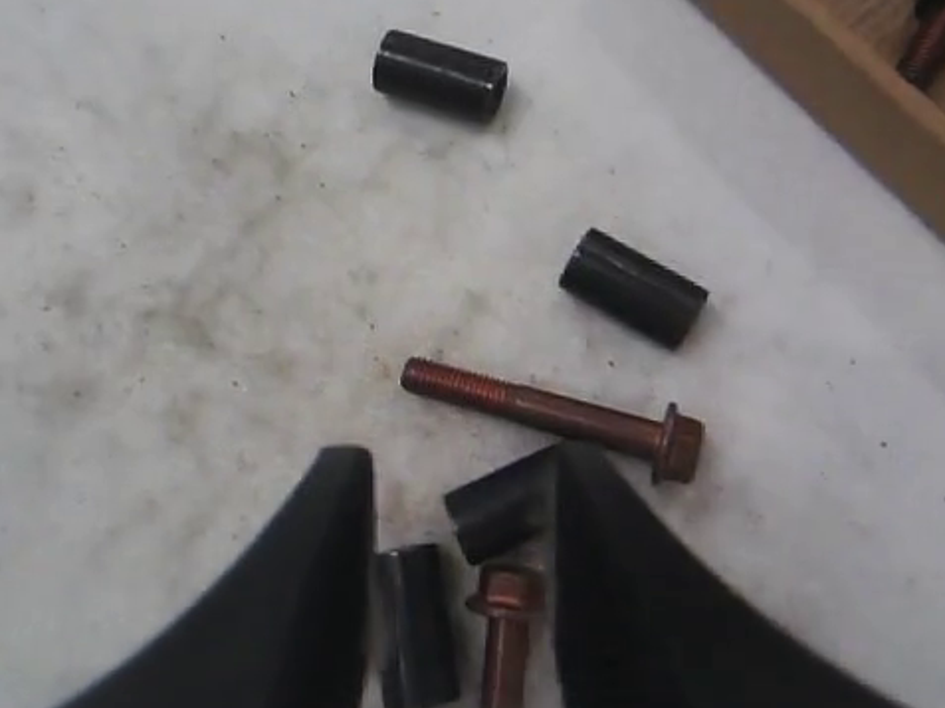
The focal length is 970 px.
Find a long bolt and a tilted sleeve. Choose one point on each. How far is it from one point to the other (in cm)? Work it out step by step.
Long bolt: pixel (549, 411), depth ≈ 23.3 cm
Tilted sleeve: pixel (510, 500), depth ≈ 22.4 cm
Difference in the image plane ≈ 2.1 cm
Depth difference = 23.3 − 22.4 = 0.9 cm
Straight-line distance = √(difference in the image plane² + depth difference²) = √(2.1² + 0.9²) = 2.3 cm
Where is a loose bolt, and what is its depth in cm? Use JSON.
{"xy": [504, 649], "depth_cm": 21.8}
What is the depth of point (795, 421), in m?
0.238
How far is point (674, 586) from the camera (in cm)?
8.4
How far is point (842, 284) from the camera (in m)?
0.247
